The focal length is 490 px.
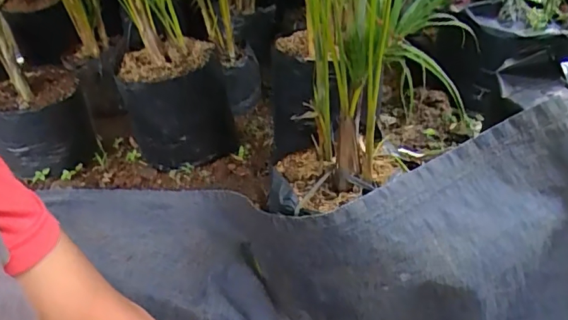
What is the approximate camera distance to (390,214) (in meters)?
0.503

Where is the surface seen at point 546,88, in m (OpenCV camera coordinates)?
(0.355, -0.096, 0.662)

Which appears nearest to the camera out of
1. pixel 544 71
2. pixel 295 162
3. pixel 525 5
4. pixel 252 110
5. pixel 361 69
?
pixel 361 69

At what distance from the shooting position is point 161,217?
817 mm

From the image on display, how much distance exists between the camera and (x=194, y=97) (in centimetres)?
94.5

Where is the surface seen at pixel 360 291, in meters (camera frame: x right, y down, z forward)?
(0.082, 0.141, 0.524)

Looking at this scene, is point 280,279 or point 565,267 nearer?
point 565,267

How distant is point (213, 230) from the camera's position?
0.768 m

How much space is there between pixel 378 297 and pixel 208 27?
1.100 metres

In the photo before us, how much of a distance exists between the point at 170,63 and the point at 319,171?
0.482m

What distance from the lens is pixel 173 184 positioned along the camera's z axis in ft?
2.948

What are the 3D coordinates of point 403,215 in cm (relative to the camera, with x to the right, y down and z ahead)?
(12.4, 5.7, 50.6)

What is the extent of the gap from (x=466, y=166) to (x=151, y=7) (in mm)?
685

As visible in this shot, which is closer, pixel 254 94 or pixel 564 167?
pixel 564 167

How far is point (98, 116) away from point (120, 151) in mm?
192

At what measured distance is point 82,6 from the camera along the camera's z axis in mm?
1318

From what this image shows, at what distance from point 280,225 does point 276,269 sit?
0.087 m

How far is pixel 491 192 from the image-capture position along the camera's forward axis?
54.8cm

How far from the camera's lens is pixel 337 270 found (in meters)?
0.528

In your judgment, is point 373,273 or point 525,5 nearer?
point 373,273

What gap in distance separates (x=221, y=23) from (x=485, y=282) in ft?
3.697

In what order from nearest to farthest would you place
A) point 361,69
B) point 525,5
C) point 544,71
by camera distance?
point 361,69, point 544,71, point 525,5

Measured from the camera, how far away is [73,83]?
113.0 centimetres
